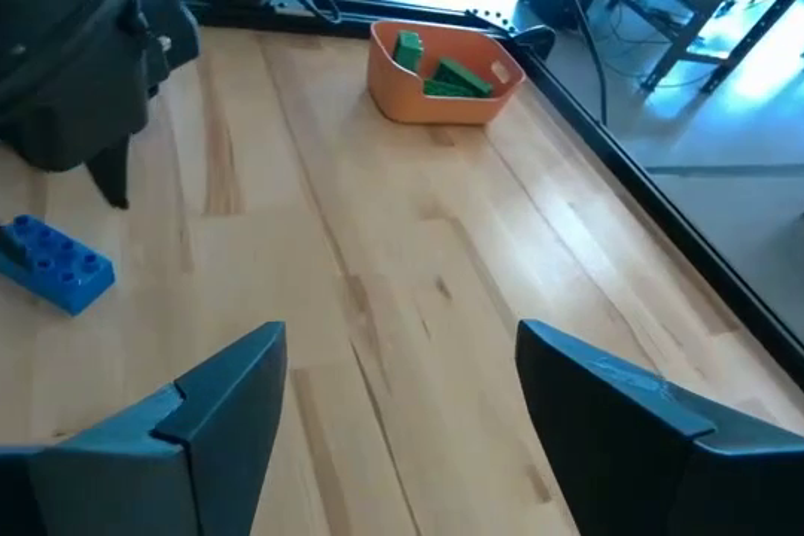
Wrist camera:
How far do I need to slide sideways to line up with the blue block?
left 176mm
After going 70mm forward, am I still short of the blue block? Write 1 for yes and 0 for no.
1
